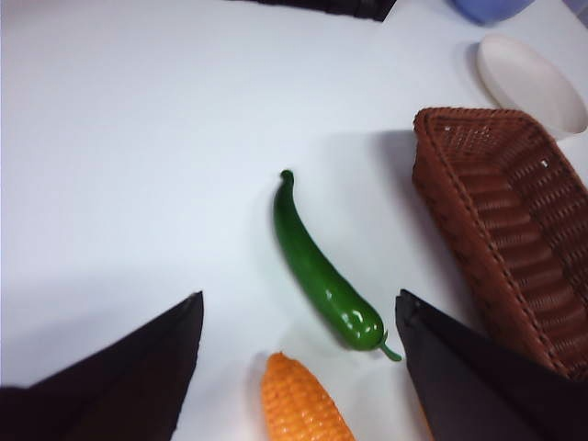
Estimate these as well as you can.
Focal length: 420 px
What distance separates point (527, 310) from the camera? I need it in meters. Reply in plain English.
Depth: 0.287 metres.
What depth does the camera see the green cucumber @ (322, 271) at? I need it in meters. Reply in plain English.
That's 0.293 metres.
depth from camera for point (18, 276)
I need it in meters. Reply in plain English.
0.252 metres, roughly.
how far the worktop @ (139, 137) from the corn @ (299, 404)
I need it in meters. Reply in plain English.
approx 0.237 metres
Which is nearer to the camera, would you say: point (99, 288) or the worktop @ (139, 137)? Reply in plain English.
Point (99, 288), I think.
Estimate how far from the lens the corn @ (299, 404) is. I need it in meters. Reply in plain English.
About 0.227 metres.
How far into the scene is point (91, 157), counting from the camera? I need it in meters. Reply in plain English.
I'd estimate 0.310 metres.
